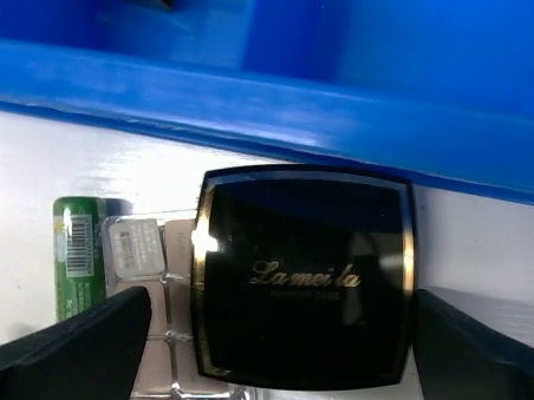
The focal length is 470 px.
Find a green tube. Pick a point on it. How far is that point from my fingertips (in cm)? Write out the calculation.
Where the fingertips would meet: pixel (276, 300), depth ≈ 14.9 cm
Green tube: pixel (78, 215), depth ≈ 16.2 cm
Forward = object depth - fingertip depth = 16.2 - 14.9 = 1.3 cm
Right of the fingertips ≈ -7.0 cm
Down from the fingertips ≈ -2.8 cm
Straight-line distance = √(forward² + right² + down²) = √(1.3² + (-7.0)² + (-2.8)²) = 7.7 cm
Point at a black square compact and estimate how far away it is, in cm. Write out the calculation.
Location: (304, 255)
Edge pixels: (303, 165), (303, 389)
Size in the image = 389 - 165 = 224 px
Real size ≈ 6.7 cm
Depth = focal length · real size / size in the image = 470 · 6.7 / 224 = 14.1 cm
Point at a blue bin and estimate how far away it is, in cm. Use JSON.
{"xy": [493, 78], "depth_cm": 14.0}
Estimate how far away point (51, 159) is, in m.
0.180
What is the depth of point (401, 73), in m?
0.146
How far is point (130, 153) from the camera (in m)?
0.172
